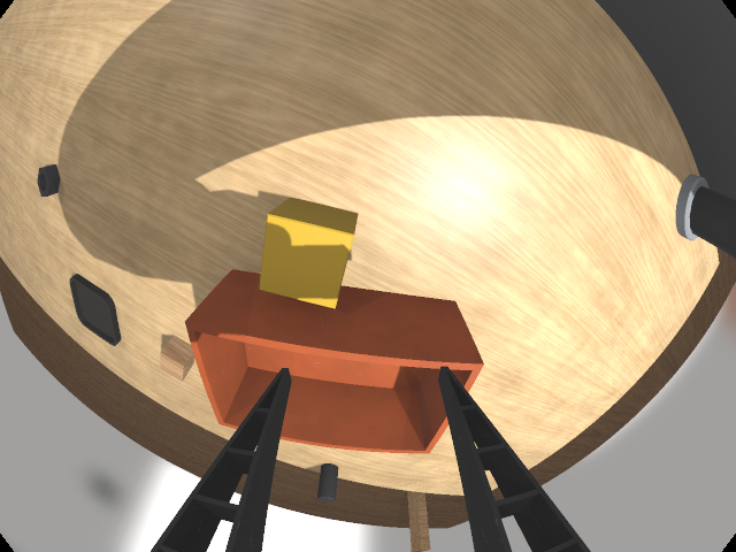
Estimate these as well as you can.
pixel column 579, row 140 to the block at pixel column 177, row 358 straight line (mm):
466
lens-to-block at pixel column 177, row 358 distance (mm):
259
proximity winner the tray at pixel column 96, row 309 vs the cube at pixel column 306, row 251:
cube
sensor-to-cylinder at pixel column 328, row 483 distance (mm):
367
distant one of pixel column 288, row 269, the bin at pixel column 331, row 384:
bin at pixel column 331, row 384
